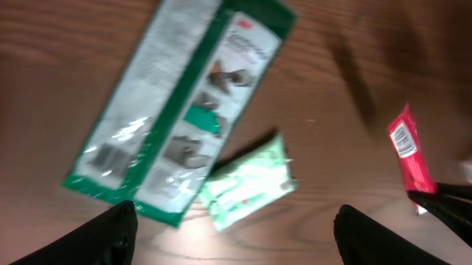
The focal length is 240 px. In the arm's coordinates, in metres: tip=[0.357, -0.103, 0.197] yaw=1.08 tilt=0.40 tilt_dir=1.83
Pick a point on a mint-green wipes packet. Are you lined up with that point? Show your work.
Mint-green wipes packet: pixel (253, 181)
Going straight down, the gripper lands at: (189, 132)
Offset right in the image ≈ 0.076 m
Offset up in the image ≈ -0.065 m
Image right, in the arm's axes = (cos(yaw), sin(yaw)) = (cos(1.08), sin(1.08)) = (0.471, 0.882)
Image up, in the arm's axes = (-sin(yaw), cos(yaw)) = (-0.882, 0.471)
Move = offset right × image right + offset up × image up = 0.076 × (0.471, 0.882) + (-0.065) × (-0.882, 0.471) = (0.093, 0.036) m
Target = tip + move = (0.357, -0.103) + (0.093, 0.036) = (0.450, -0.067) m
Distance to move = √(0.093² + 0.036²) = 0.100 m
Lined up (within 0.02 m)? 0.100 ≥ 0.02, so no
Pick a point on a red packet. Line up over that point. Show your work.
Red packet: pixel (418, 182)
Going straight down, the gripper lands at: (189, 132)
Offset right in the image ≈ 0.216 m
Offset up in the image ≈ -0.042 m
Image right, in the arm's axes = (cos(yaw), sin(yaw)) = (cos(1.08), sin(1.08)) = (0.471, 0.882)
Image up, in the arm's axes = (-sin(yaw), cos(yaw)) = (-0.882, 0.471)
Move = offset right × image right + offset up × image up = 0.216 × (0.471, 0.882) + (-0.042) × (-0.882, 0.471) = (0.139, 0.171) m
Target = tip + move = (0.357, -0.103) + (0.139, 0.171) = (0.496, 0.068) m
Distance to move = √(0.139² + 0.171²) = 0.220 m
Already lined up (within 0.02 m)? 0.220 ≥ 0.02, so no
